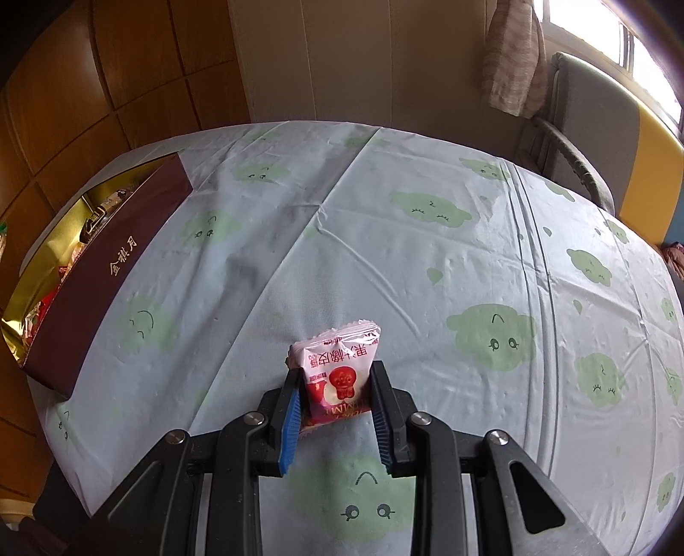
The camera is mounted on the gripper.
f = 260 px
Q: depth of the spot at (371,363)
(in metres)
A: Approximately 0.11 metres
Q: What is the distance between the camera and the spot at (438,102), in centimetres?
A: Approximately 84 centimetres
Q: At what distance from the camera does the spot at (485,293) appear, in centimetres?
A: Approximately 15 centimetres
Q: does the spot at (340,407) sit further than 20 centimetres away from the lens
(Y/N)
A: N
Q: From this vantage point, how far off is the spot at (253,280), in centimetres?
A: Approximately 17 centimetres
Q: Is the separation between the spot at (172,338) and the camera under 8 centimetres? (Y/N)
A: N
